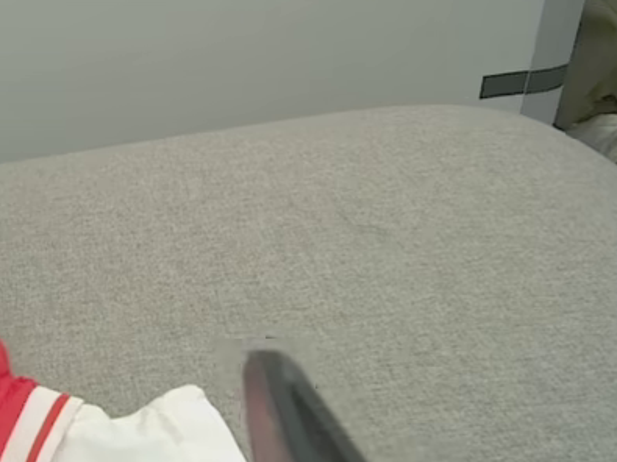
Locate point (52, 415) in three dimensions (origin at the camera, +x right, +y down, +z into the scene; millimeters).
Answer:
(-85, 64, 249)

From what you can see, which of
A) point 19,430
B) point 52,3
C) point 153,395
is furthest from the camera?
point 52,3

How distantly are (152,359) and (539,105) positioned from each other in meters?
0.524

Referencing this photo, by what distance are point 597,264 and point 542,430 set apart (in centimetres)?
11.1

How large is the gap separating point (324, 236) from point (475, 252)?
0.208ft

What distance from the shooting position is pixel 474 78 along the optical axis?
699mm

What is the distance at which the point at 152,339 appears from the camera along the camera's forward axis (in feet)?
0.981

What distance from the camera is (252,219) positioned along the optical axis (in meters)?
0.383

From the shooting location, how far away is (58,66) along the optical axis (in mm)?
596

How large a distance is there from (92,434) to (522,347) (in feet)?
0.534

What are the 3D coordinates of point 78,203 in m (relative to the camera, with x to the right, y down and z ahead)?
(-0.116, -0.015, 0.390)

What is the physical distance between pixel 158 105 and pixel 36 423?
42.7 centimetres

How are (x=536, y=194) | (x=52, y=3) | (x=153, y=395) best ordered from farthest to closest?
1. (x=52, y=3)
2. (x=536, y=194)
3. (x=153, y=395)

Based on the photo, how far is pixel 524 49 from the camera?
694 mm

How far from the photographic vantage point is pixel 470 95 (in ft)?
2.315

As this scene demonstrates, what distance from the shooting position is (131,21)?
0.593 m

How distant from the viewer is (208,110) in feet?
2.133

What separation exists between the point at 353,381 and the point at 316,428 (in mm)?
201

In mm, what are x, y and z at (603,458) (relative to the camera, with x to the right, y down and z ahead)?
(91, 73, 276)

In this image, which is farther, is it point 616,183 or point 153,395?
point 616,183

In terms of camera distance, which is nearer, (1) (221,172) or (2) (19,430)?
(2) (19,430)

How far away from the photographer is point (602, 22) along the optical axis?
0.854 metres

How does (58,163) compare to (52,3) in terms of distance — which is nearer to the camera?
(58,163)
